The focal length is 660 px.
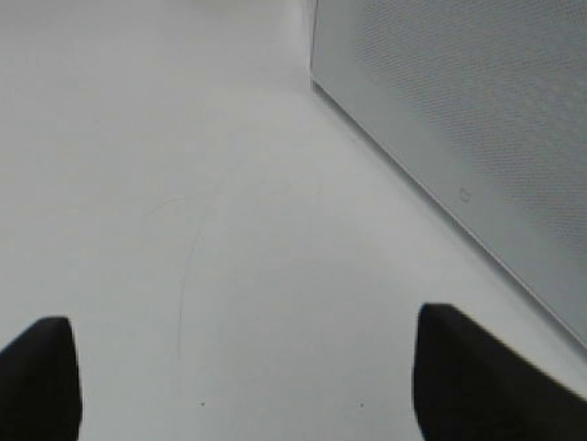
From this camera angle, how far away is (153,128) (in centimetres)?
51.2

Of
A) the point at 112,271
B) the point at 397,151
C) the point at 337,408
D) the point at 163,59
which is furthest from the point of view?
the point at 163,59

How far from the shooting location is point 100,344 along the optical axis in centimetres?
39.4

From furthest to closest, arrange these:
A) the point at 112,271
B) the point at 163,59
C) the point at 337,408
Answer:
1. the point at 163,59
2. the point at 112,271
3. the point at 337,408

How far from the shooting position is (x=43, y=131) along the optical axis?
50.5 cm

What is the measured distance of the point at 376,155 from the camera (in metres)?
0.50

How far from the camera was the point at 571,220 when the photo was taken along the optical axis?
36.3 cm

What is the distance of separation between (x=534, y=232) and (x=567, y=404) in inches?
12.79

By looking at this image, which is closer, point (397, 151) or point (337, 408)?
point (337, 408)

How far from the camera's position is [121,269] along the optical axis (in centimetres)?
42.8

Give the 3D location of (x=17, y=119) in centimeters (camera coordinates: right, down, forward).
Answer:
(-22.0, -8.1, 51.2)

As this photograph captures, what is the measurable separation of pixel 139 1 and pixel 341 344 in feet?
1.31

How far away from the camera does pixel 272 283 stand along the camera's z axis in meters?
0.43

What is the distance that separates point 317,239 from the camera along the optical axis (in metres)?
0.45

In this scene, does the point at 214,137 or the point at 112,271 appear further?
the point at 214,137

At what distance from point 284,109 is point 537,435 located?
467 millimetres

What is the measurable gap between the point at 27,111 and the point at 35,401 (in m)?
0.47

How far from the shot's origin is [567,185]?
0.36 meters

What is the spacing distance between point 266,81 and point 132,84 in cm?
11.3

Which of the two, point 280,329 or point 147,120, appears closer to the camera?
point 280,329

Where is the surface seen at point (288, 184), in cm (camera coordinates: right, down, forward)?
(-0.4, -2.6, 48.1)

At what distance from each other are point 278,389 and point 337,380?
1.36 inches

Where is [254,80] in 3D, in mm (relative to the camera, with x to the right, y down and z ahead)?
(-33, -118, 553)
